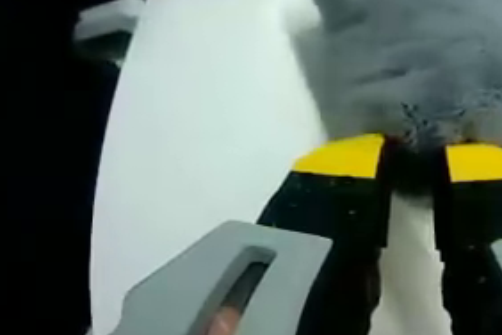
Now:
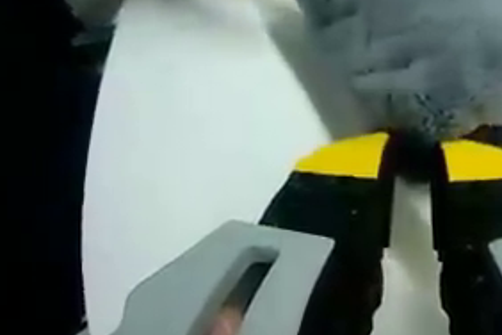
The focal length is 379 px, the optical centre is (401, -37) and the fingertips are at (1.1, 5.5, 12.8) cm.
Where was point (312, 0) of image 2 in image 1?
[327, 5]
